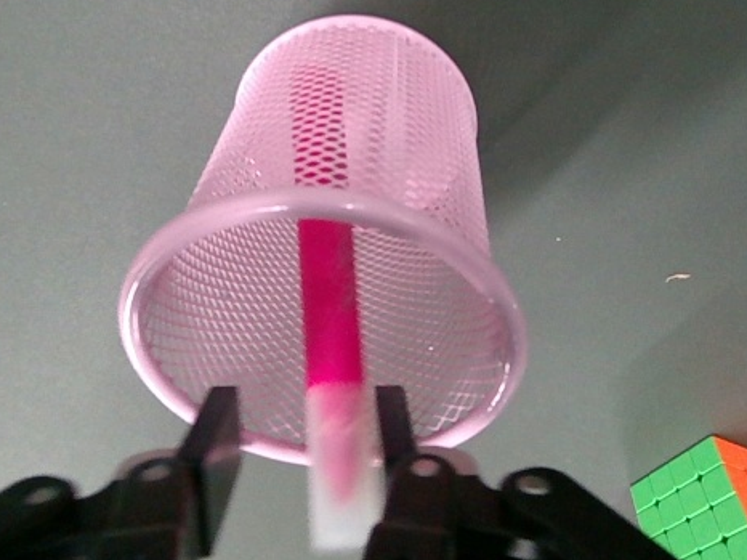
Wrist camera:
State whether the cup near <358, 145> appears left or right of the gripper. right
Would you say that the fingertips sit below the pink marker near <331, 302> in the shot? Yes.
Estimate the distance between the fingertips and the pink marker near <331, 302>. About 44mm straight-line.
